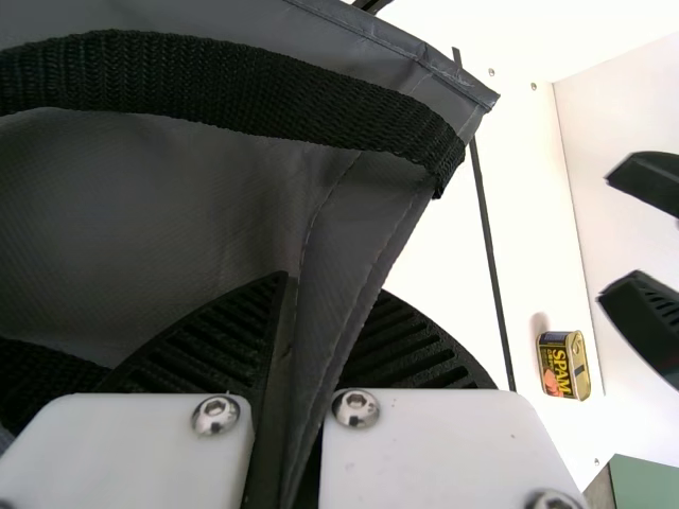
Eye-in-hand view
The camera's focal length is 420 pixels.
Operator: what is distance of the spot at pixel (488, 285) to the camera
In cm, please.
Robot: Around 56.0 centimetres
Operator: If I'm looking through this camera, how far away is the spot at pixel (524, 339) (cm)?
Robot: Around 60.2 centimetres
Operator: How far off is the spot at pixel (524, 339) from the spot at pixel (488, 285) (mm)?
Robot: Around 115 millimetres
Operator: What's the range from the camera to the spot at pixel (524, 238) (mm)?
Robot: Around 632 millimetres
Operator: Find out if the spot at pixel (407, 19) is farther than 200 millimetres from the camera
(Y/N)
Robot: Y
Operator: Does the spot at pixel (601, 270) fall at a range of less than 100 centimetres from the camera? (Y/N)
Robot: Y
